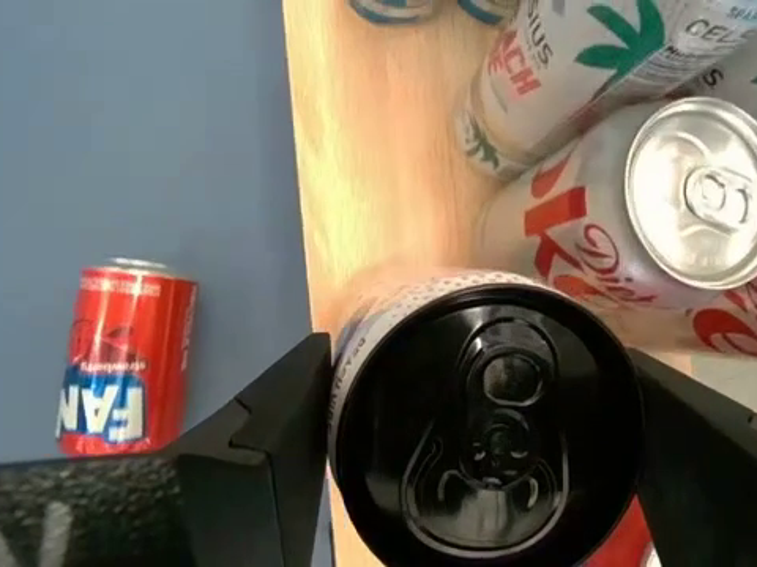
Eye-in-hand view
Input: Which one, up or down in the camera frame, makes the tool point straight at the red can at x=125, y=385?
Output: Down.
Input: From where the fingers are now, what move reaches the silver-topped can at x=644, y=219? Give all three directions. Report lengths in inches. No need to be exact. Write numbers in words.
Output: Two inches right, one inch up and one inch forward.
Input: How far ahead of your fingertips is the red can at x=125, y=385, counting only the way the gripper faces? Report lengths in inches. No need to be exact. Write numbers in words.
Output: Six inches.
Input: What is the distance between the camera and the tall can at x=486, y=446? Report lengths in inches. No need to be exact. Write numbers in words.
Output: Three inches.
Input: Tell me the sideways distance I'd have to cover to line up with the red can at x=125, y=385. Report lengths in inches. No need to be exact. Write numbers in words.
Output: Eight inches left.
